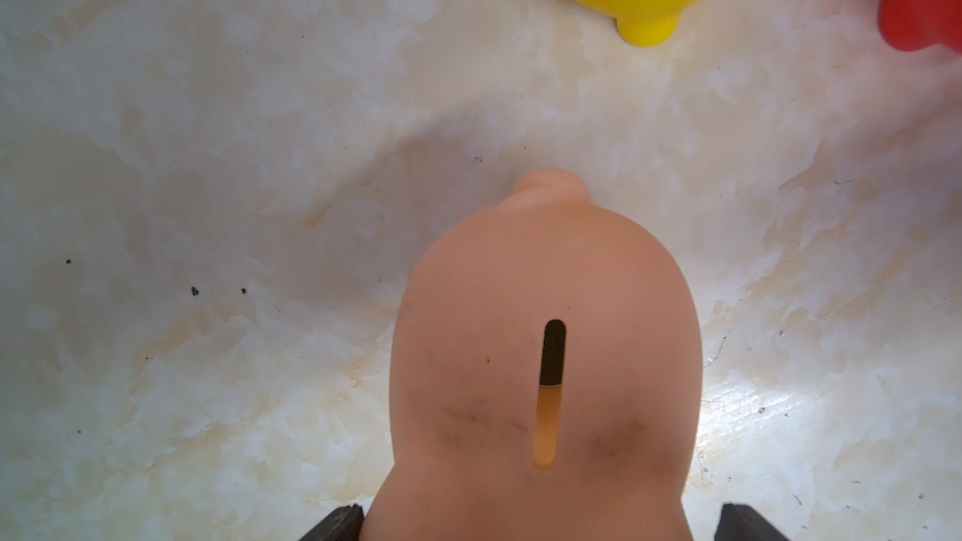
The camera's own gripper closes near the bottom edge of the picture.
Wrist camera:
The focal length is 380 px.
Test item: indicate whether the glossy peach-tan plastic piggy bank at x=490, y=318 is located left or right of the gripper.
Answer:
Left.
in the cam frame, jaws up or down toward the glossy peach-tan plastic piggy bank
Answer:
Up.
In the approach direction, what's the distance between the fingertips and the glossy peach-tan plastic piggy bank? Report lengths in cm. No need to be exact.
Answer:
Approx. 2cm.
